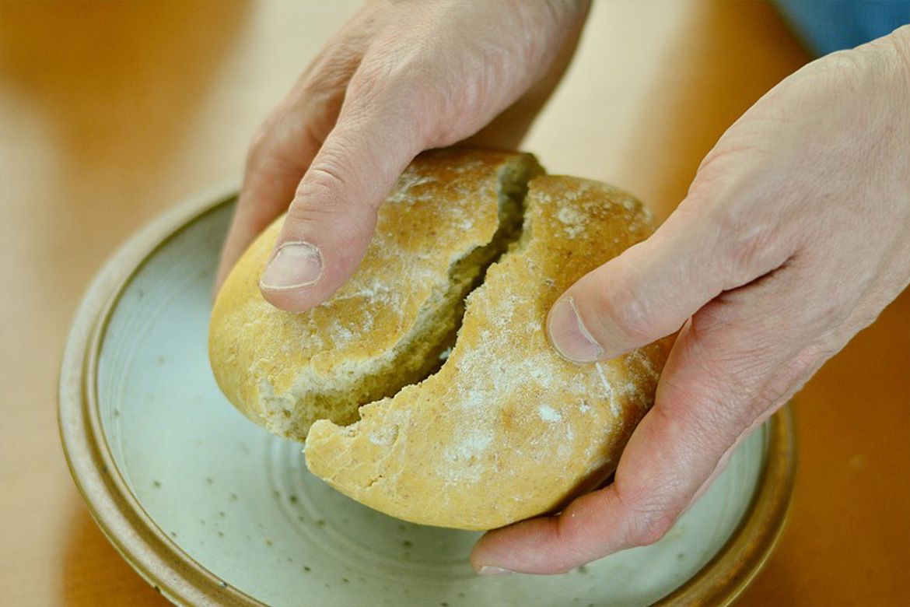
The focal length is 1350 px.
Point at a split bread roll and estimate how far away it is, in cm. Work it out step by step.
Location: (410, 325)
Edges: (250, 416), (649, 230)
Apparent span = √((649 - 250)² + (416 - 230)²) = 440 px
Real span ≈ 11.5 cm
Depth = focal length · real span / apparent span = 1350 · 11.5 / 440 = 35.3 cm
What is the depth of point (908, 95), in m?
0.33
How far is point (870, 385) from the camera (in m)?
0.46
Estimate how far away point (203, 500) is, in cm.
37.8
